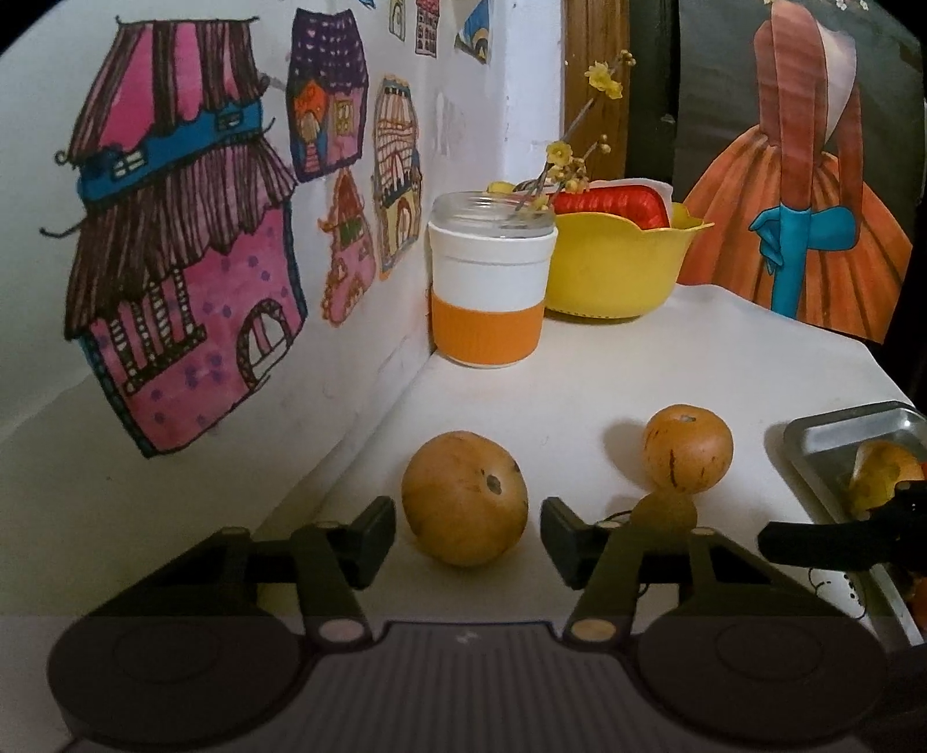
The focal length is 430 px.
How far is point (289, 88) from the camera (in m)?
0.10
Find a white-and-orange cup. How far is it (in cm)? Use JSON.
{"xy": [491, 252], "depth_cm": 24.2}
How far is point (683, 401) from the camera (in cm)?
26.5
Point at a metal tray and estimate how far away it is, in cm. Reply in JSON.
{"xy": [818, 445], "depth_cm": 21.2}
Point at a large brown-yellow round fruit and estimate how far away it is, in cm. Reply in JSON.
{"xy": [464, 492], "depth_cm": 14.4}
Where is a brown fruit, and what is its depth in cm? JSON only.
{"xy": [664, 511], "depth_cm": 15.9}
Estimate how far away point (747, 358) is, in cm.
32.1
